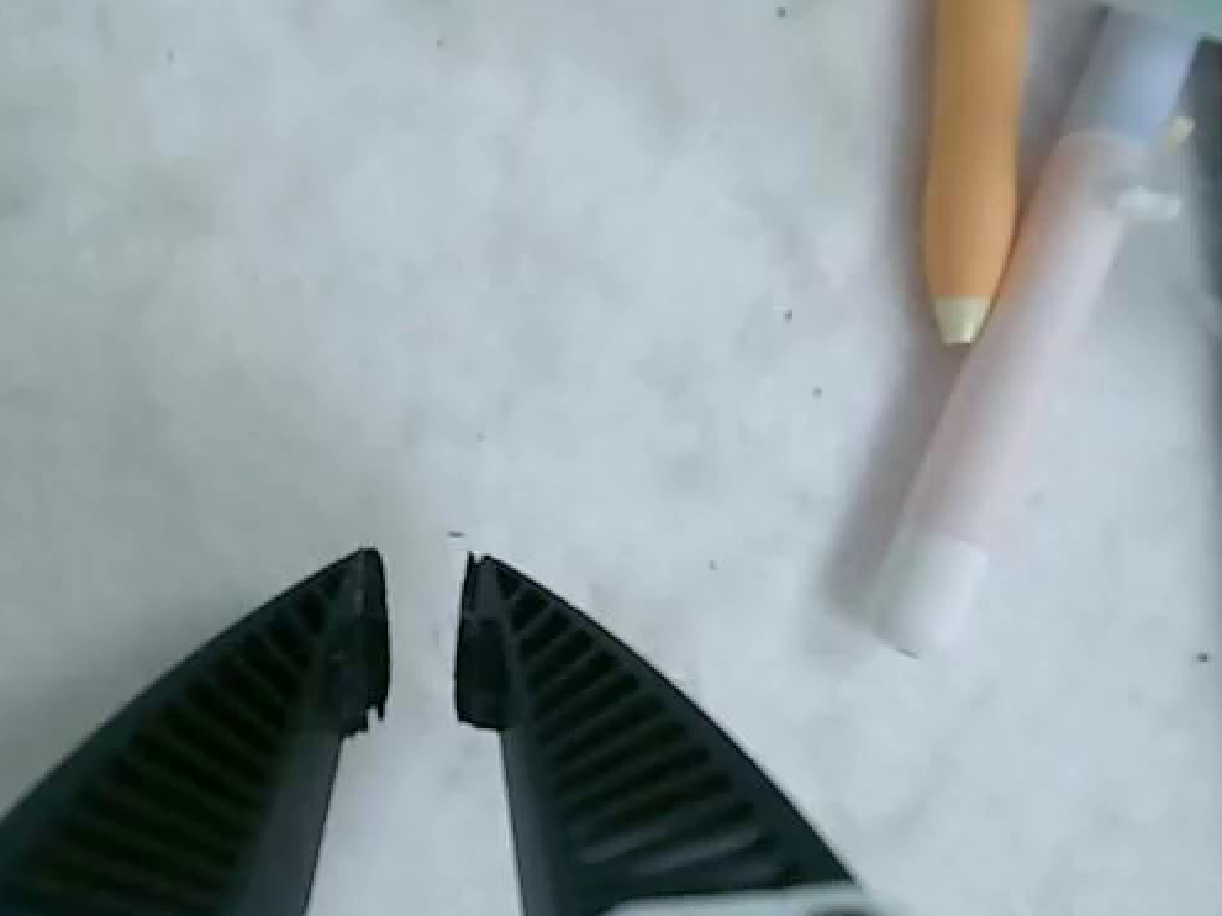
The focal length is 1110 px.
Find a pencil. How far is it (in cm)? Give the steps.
Pixel: (971, 114)
Edges: (926, 149), (1017, 153)
Size in the image = √((1017 - 926)² + (153 - 149)²) = 91 px
Physical size ≈ 1.4 cm
Distance from the camera = focal length × physical size / size in the image = 1110 × 1.4 / 91 = 17.1 cm
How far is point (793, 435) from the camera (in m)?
0.182
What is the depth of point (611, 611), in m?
0.175
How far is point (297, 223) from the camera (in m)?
0.168
